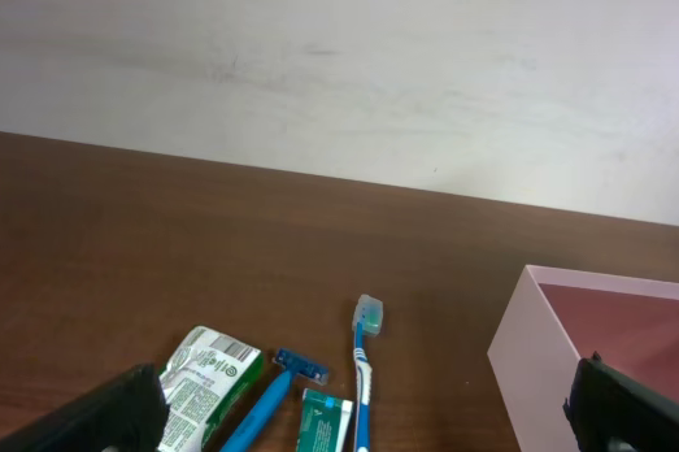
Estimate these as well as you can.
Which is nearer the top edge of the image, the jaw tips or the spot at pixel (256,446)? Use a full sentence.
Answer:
The jaw tips are nearer the top of the image than the spot at pixel (256,446).
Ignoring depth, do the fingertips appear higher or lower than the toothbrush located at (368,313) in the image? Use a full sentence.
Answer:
In the image, the fingertips appear lower than the toothbrush located at (368,313).
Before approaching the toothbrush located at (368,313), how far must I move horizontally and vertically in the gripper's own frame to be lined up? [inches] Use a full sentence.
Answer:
To center the toothbrush located at (368,313) on the tool axis, the gripper moves 0.1 in left and 5.7 in down.
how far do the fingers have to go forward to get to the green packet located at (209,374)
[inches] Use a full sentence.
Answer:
Along the gripper's pointing direction, the green packet located at (209,374) lies ahead of the fingertips by 4.7 in.
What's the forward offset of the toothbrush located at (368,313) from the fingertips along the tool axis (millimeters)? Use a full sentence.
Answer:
In the pointing direction, the distance still to close between the jaws and the toothbrush located at (368,313) is 220 mm.
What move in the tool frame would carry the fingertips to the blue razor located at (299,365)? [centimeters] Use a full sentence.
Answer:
The fingertips will meet the blue razor located at (299,365) after a gripper-frame move of 5.1 cm left, 14.3 cm down and 15.7 cm forward.
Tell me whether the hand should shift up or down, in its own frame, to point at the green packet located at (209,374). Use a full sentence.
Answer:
For pointing at the green packet located at (209,374), the required vertical shift in the gripper's own frame is down.
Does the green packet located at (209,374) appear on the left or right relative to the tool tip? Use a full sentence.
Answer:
To line up with the green packet located at (209,374), the gripper must shift left.
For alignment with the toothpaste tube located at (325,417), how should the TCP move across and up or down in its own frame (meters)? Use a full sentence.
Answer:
Aligning the claw with the toothpaste tube located at (325,417) in gripper coordinates takes 0.029 m left and 0.149 m down.
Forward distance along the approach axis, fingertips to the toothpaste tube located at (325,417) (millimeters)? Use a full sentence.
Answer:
The toothpaste tube located at (325,417) lies ahead of the gripper tips, along the gripper axis, by 118 mm.
